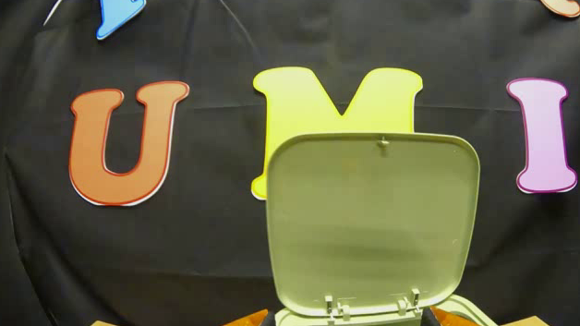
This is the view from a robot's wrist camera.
How far from the camera would you say the spot at pixel (305,41) is?
around 21.2 inches
Find the real distance, not the image one, between the spot at pixel (142,275) and the spot at pixel (163,243).
around 3.9 inches
How far off is the spot at pixel (240,110) from the spot at pixel (305,41)?
around 7.8 inches
Next, the distance between the spot at pixel (437,111) and the spot at pixel (171,124).
around 19.8 inches
How far away from the viewer does the spot at pixel (171,124) sit?
around 20.9 inches
Find the distance between the spot at pixel (173,203) and the camera.
around 20.3 inches
Tell me how far into the scene the spot at pixel (437,111) sits, measured from the camera.
around 19.8 inches
So how far away from us is the spot at pixel (240,110) in this picture?
around 20.9 inches
